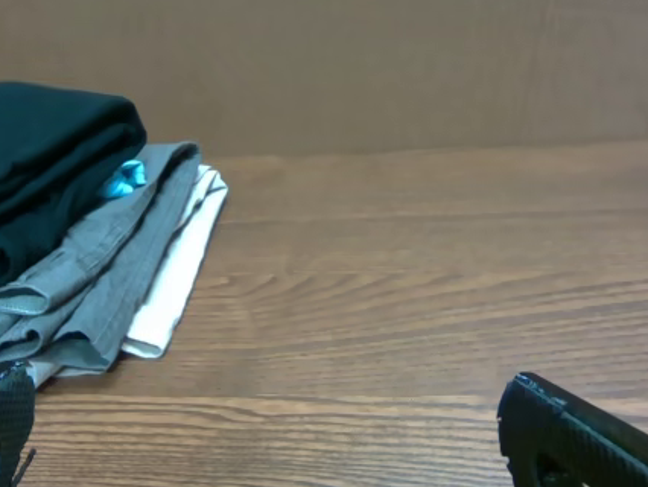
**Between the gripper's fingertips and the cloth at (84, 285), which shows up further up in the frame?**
the cloth at (84, 285)

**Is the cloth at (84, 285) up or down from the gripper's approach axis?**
down

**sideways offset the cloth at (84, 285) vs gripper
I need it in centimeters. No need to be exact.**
left: 12 centimeters

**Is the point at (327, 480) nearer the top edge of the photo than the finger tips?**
no

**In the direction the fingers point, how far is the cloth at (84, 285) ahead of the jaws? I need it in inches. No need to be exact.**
8 inches

